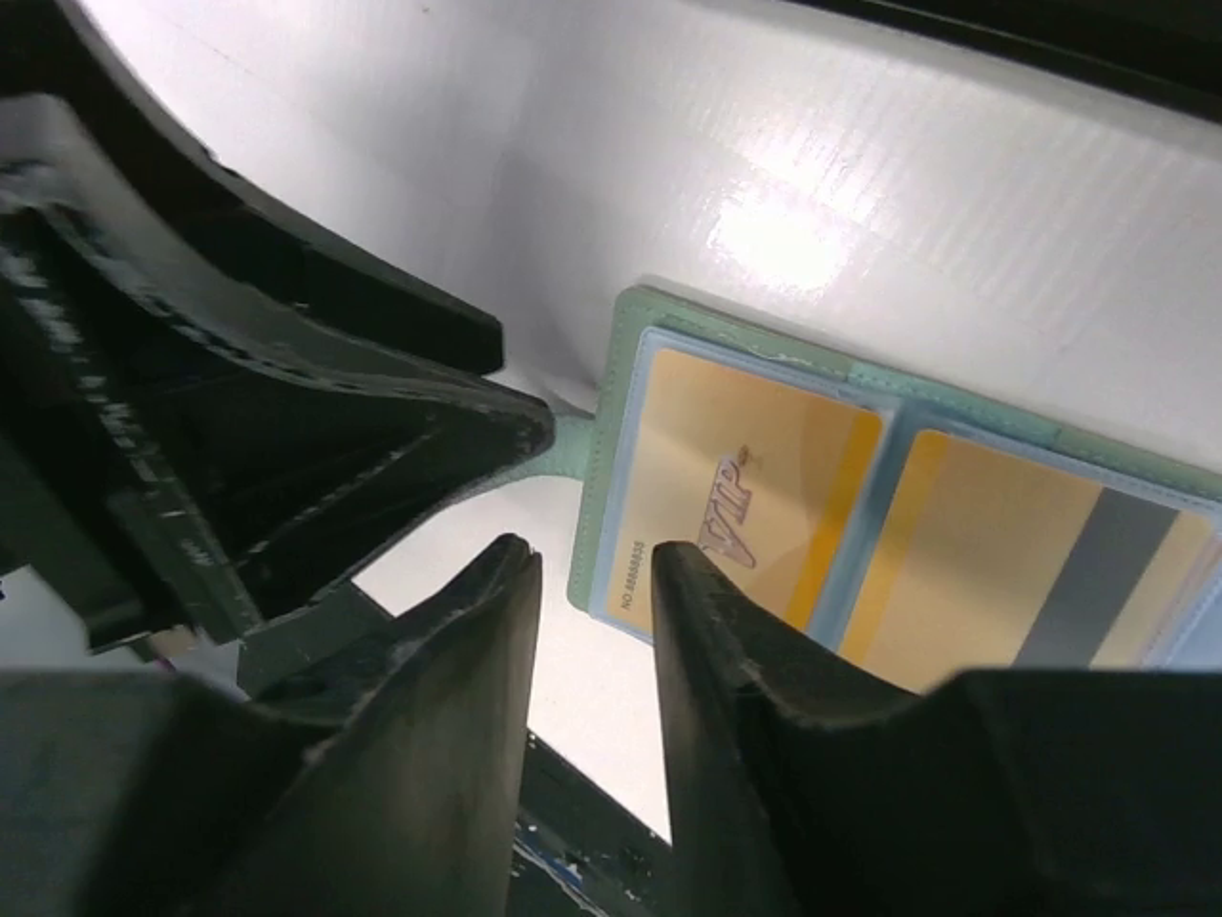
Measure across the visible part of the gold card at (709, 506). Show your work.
Actual size ~ 5.6 cm
Endpoints: (629, 482), (839, 545)
Apparent size = sqrt((839 - 629)**2 + (545 - 482)**2) = 219 px
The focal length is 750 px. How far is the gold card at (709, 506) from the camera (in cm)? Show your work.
Depth = focal length * actual size / apparent size = 750 * 5.6 / 219 = 19.2 cm
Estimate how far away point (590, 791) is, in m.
0.281
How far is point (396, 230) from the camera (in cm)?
21.6
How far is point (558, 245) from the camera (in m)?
0.193
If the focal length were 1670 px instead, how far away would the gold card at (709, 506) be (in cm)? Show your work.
Depth = focal length * actual size / apparent size = 1670 * 5.6 / 219 = 42.7 cm
